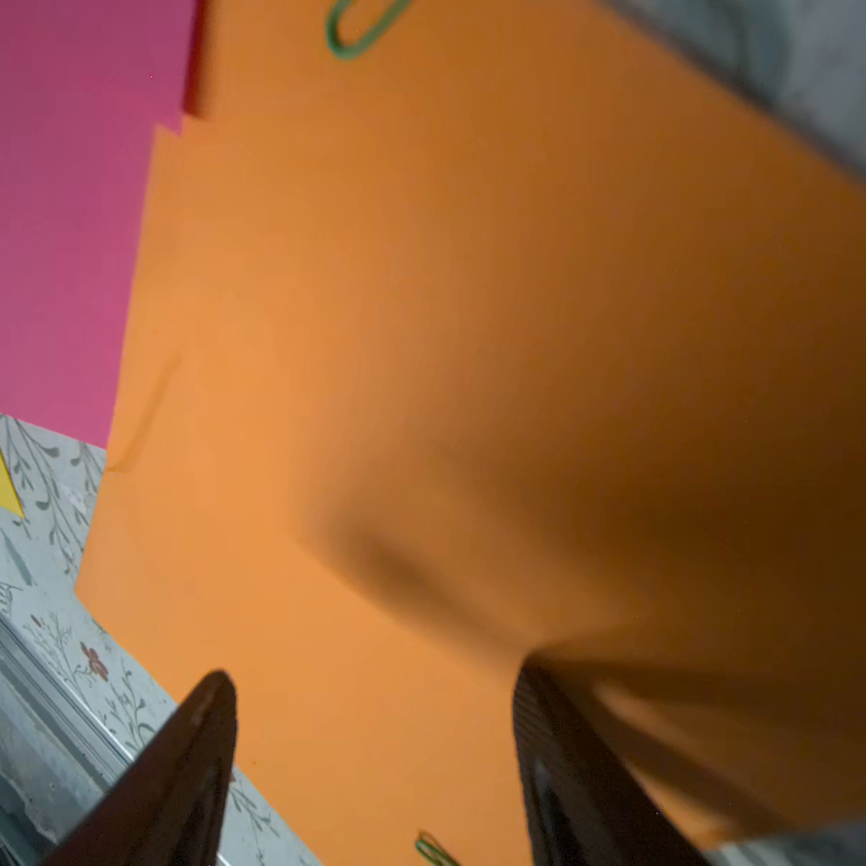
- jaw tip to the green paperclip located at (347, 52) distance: 103mm.
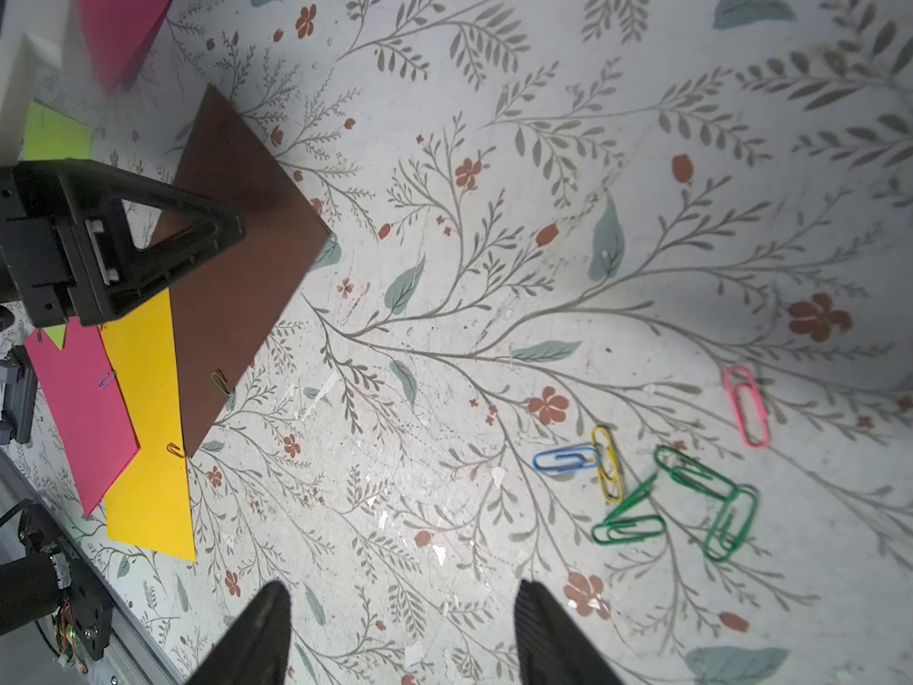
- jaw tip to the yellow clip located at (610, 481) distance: 111mm.
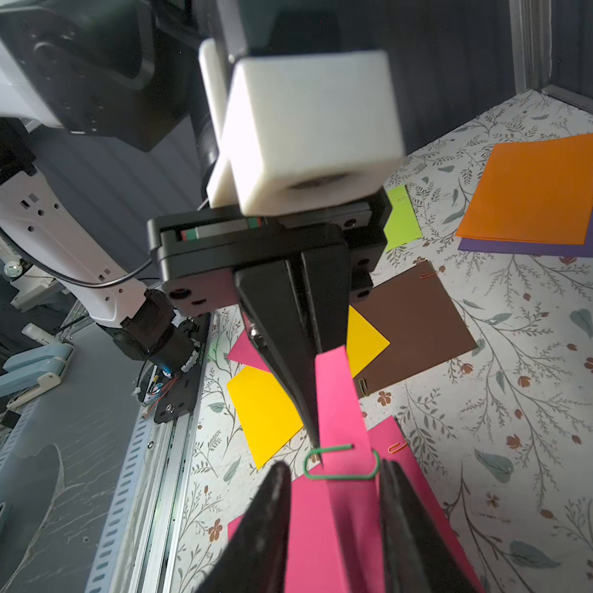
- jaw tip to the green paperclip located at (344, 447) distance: 8mm.
